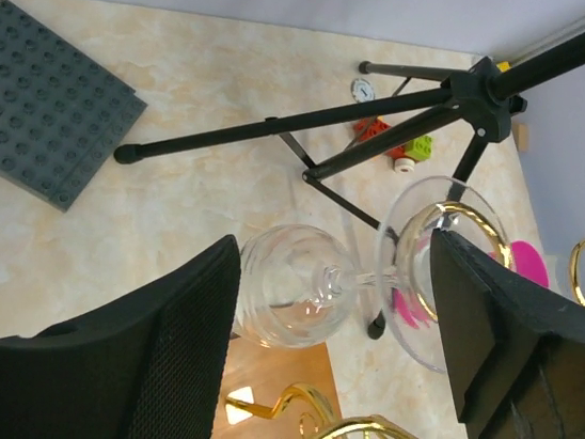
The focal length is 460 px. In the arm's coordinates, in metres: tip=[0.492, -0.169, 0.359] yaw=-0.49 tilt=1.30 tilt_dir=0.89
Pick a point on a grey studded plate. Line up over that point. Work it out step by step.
Grey studded plate: at (8, 96)
Going straight down, the gripper lands at: (123, 315)
Offset right in the image ≈ -0.122 m
Offset up in the image ≈ 0.165 m
Image right, in the arm's axes = (cos(yaw), sin(yaw)) = (cos(-0.49), sin(-0.49)) = (0.882, -0.471)
Image up, in the arm's axes = (-sin(yaw), cos(yaw)) = (0.471, 0.882)
Move = offset right × image right + offset up × image up = -0.122 × (0.882, -0.471) + 0.165 × (0.471, 0.882) = (-0.030, 0.203) m
New position = tip + move = (0.492, -0.169) + (-0.030, 0.203) = (0.462, 0.034) m
Length of the move = √((-0.030)² + 0.203²) = 0.205 m
Lined up before moving (within 0.02 m)? 0.205 ≥ 0.02, so no
